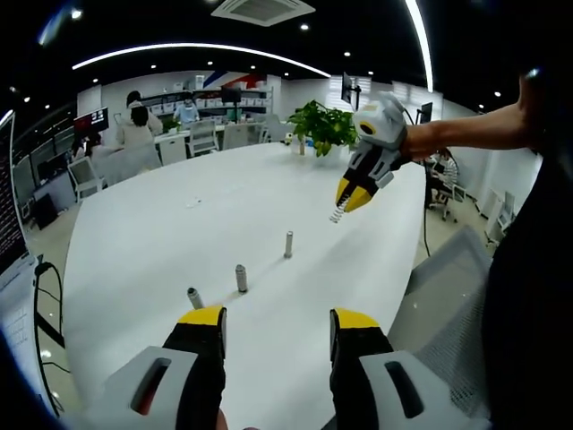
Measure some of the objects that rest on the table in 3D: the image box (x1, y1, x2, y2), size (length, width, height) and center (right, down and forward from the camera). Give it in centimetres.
1. silver metal cylinder: [235, 264, 248, 294], [1.5, 0.8, 5.3], [-7.0, 10.3, 27.7] cm

